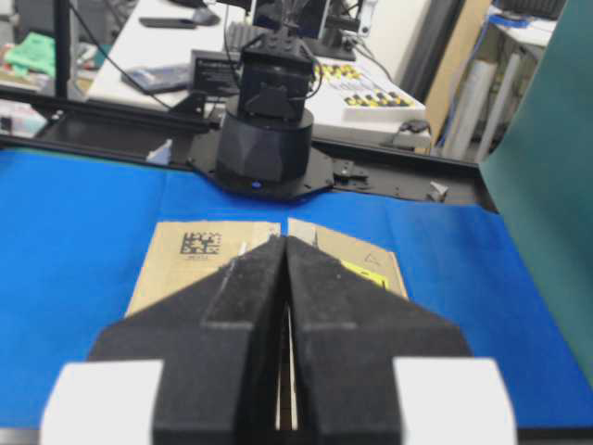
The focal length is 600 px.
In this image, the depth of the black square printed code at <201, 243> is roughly 48.4 centimeters.
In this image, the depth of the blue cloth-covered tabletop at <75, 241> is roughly 65.3 centimeters.
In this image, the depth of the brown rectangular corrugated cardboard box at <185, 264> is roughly 45.9 centimeters.
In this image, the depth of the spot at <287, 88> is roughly 75.3 centimeters.
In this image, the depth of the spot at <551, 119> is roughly 79.3 centimeters.
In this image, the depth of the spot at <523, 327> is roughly 64.5 centimeters.
